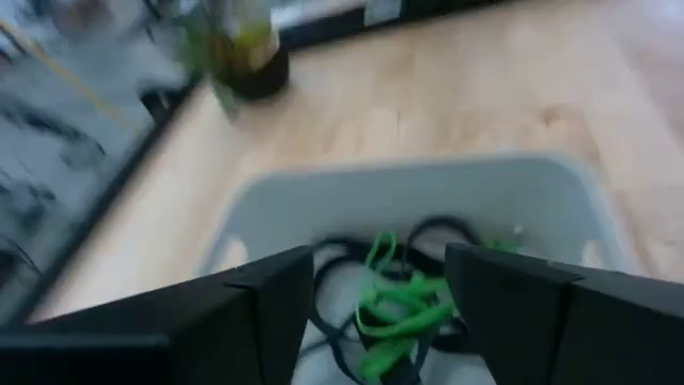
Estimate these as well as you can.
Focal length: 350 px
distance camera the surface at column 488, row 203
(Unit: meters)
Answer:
0.198 m.
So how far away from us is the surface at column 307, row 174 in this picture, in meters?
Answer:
0.210 m.
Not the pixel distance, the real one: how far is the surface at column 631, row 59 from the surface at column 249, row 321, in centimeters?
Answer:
38.3 cm.
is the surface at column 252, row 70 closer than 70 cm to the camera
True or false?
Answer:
True.
